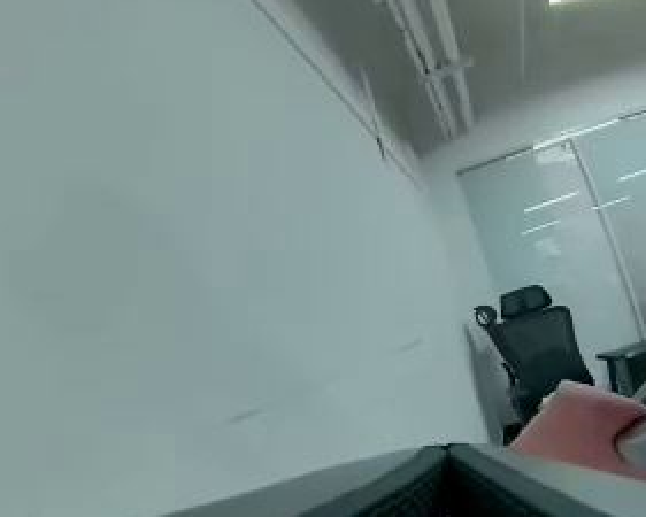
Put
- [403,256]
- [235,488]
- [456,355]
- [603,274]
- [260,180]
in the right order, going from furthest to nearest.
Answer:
[603,274] → [456,355] → [403,256] → [260,180] → [235,488]

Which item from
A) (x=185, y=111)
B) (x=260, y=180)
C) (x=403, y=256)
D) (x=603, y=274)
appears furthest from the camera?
(x=603, y=274)

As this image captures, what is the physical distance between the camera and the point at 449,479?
0.09 metres

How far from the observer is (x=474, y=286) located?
2.68 meters

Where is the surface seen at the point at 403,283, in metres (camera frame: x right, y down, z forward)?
(0.343, 0.109, 1.477)

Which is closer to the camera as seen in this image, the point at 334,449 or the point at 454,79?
the point at 334,449

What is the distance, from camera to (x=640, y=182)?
2.09 metres

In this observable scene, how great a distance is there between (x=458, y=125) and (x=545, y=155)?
0.81 meters

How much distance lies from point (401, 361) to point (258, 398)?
0.71 m

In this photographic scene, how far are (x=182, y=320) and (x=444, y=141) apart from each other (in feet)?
9.57

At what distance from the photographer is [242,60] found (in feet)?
2.96

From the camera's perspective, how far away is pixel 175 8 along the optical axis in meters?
0.70

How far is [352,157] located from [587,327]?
7.796 ft

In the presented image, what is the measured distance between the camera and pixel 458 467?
0.08 meters

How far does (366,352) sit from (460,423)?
3.055 ft

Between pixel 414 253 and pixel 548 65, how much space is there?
2349mm

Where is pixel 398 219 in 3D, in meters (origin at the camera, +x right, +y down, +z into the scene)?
(0.387, -0.209, 1.784)

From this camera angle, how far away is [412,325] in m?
1.41

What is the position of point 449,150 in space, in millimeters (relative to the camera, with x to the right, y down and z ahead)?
(1070, -982, 2867)

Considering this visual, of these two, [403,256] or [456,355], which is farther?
[456,355]

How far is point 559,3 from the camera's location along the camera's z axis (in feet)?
6.85

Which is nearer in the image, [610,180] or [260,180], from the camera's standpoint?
[260,180]

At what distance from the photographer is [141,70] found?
580 millimetres
